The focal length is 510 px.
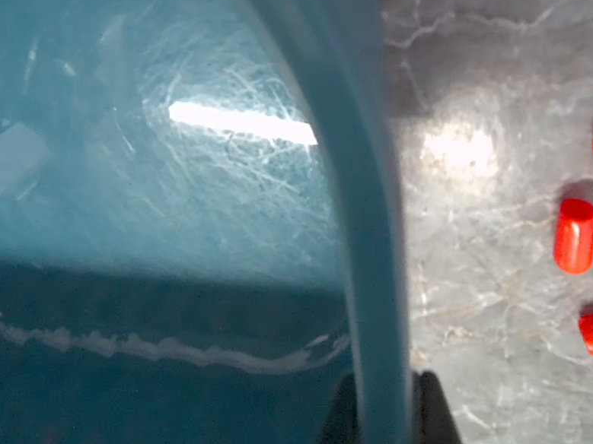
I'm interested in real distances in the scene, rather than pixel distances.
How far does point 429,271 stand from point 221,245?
5.8 centimetres

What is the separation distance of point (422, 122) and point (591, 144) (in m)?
0.040

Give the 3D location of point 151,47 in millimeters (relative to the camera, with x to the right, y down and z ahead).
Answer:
(-33, -38, 119)

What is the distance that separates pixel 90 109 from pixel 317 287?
0.072m

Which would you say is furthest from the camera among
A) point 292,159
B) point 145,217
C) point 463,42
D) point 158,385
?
point 158,385

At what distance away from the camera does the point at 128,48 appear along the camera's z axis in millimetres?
121

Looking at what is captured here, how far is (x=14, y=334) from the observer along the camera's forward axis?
7.32 inches

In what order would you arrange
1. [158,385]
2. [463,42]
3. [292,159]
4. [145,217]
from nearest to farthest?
[463,42], [292,159], [145,217], [158,385]

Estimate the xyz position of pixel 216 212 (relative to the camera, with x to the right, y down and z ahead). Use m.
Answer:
(-0.020, -0.003, 0.143)

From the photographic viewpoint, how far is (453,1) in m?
0.099

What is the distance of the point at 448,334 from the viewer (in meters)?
0.161

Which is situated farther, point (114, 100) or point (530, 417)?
point (530, 417)

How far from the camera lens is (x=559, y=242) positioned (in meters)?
0.123

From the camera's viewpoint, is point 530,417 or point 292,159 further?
point 530,417

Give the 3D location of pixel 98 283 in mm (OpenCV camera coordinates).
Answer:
(-56, 15, 168)

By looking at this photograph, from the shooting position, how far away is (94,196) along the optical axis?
0.150m

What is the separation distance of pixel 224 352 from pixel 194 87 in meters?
0.081

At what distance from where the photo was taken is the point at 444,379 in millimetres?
175

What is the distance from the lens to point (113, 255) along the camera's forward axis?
16.0cm

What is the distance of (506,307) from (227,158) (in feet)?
0.292

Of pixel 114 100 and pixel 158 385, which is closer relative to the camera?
pixel 114 100

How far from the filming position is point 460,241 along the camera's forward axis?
0.453 feet
